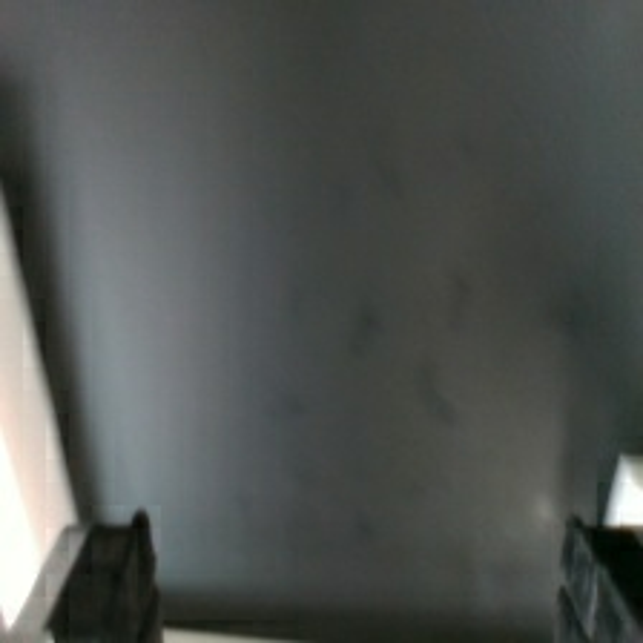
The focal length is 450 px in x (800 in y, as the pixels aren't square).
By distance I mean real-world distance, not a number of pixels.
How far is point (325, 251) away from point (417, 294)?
0.128ft

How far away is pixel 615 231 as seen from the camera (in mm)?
173

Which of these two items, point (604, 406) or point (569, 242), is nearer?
point (569, 242)

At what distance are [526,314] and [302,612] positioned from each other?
145 millimetres

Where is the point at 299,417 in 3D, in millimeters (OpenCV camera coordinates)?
(-12, 26, 208)

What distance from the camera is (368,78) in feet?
0.529

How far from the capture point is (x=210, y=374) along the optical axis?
203 mm

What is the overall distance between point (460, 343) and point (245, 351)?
3.65 inches

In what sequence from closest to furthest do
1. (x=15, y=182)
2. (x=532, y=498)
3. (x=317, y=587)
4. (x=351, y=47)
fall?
(x=351, y=47) < (x=15, y=182) < (x=532, y=498) < (x=317, y=587)

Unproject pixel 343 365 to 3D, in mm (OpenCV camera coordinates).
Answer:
(7, 12, 199)

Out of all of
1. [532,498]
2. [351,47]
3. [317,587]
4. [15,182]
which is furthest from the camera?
[317,587]

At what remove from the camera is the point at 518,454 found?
0.683ft

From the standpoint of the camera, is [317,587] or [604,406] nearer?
[604,406]

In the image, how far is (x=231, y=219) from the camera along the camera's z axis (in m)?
0.180

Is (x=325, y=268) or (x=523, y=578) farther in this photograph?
(x=523, y=578)

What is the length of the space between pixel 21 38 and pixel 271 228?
0.096 m

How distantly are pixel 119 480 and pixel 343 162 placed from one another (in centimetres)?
14.5

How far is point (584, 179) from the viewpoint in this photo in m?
0.168

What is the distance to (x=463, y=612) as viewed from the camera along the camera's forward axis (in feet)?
0.791

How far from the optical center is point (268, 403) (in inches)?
8.13

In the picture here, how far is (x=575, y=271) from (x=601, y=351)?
26 mm

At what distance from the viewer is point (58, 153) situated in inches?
6.89

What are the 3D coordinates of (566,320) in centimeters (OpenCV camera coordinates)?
(9.8, 0.1, 18.6)
